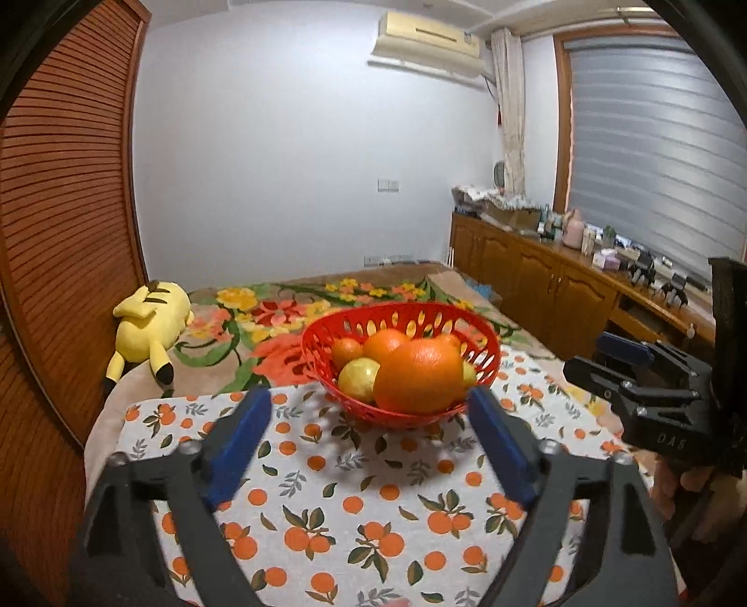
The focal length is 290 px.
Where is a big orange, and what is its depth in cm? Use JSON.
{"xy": [419, 380], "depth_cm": 24.4}
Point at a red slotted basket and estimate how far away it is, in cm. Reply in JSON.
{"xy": [432, 319], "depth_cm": 43.9}
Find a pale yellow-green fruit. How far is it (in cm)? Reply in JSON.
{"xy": [356, 378], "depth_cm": 30.7}
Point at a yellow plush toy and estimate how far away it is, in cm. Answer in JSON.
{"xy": [157, 313], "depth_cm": 75.2}
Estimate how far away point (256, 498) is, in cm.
23.4
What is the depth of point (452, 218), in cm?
227.0
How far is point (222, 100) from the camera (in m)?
1.36
